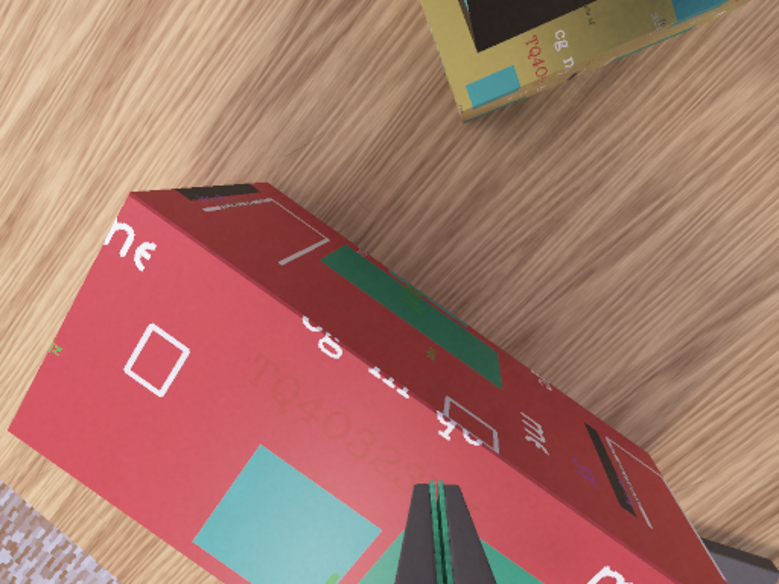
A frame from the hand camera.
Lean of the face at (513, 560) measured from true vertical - 90 degrees
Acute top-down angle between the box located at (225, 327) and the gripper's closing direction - 34 degrees
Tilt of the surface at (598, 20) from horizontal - 0 degrees
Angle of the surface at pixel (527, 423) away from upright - 0 degrees
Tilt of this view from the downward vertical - 16 degrees
